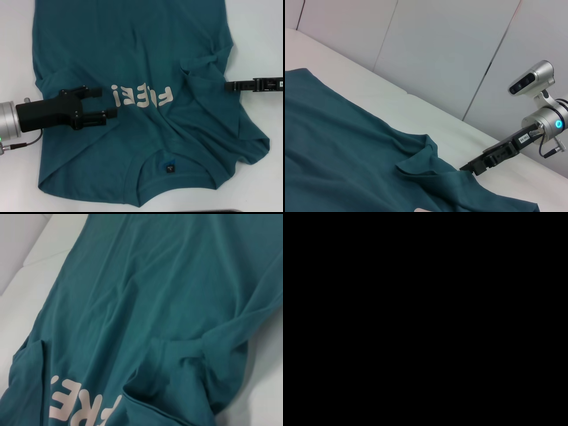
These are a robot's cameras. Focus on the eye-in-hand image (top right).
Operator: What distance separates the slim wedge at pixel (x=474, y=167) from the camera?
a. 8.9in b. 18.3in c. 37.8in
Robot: b
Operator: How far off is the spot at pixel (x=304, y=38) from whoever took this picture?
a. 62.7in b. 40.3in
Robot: b
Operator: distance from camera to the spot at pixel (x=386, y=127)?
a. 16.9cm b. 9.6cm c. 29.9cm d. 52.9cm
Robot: d
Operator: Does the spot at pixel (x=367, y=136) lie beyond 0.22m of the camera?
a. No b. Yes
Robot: b
